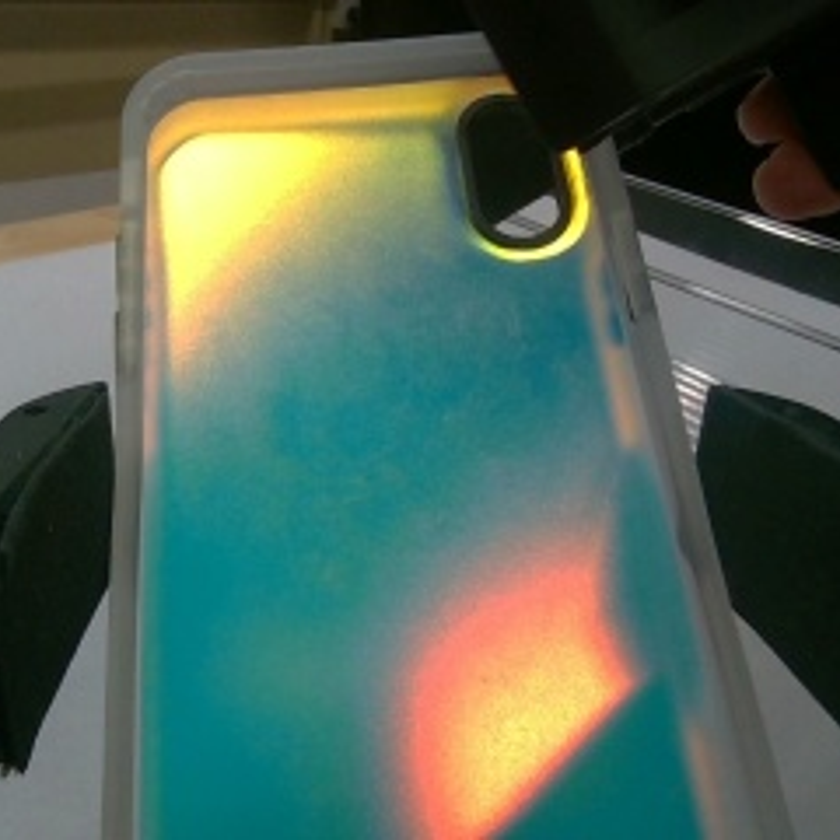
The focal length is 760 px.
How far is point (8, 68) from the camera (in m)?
1.492
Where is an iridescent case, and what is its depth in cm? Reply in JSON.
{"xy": [421, 635], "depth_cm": 8.2}
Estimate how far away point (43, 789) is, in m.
0.169
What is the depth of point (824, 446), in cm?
7.9
